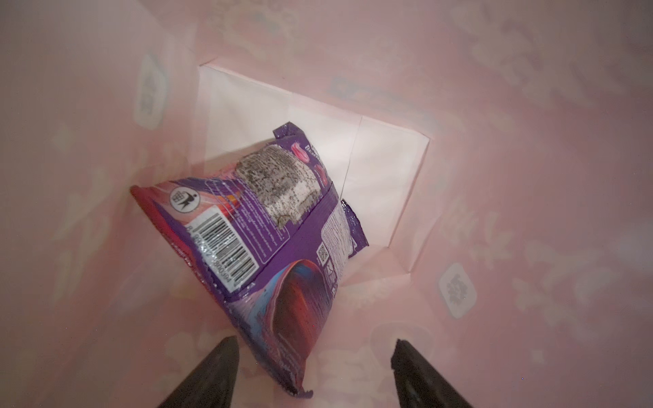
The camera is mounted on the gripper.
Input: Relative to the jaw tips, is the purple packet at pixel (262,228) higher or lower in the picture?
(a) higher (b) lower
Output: (a) higher
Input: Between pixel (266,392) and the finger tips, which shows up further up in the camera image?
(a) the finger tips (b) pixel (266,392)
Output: (a) the finger tips
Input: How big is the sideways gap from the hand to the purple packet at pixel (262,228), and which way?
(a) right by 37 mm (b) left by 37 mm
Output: (b) left by 37 mm
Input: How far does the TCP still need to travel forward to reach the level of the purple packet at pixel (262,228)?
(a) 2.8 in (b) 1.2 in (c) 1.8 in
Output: (a) 2.8 in
